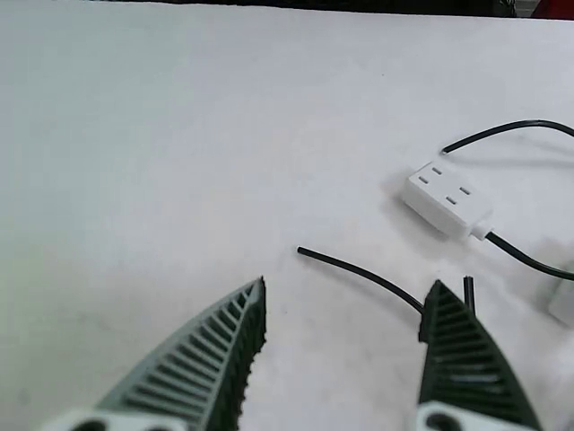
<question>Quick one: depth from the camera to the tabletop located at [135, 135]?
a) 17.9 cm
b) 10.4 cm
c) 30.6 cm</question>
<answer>c</answer>
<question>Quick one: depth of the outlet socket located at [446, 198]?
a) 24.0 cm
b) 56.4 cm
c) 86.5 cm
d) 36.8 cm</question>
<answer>a</answer>
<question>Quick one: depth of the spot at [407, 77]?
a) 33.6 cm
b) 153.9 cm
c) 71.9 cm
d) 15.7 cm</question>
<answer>a</answer>
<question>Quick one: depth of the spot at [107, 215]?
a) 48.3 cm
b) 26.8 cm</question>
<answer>b</answer>
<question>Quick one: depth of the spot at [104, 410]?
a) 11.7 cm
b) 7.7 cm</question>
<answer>b</answer>
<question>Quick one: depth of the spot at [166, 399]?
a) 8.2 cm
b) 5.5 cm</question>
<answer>a</answer>
